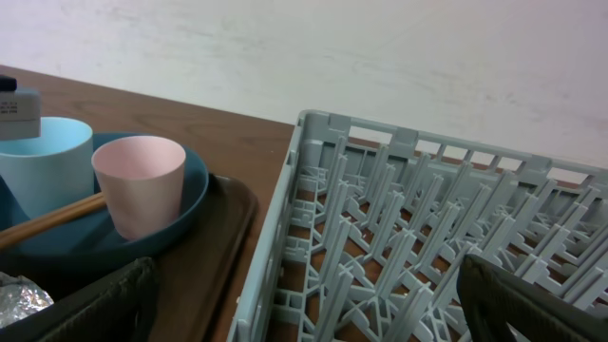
**If the image is rotated 180 degrees, which side of the pink cup seen at <138, 161> does the light-blue cup seen at <45, 161> end up on: left or right? Return JSON.**
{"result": "right"}

**If you push the light-blue cup seen at <45, 161> toward the centre of the photo, on which side of it are you, right or left? Return JSON.**
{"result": "left"}

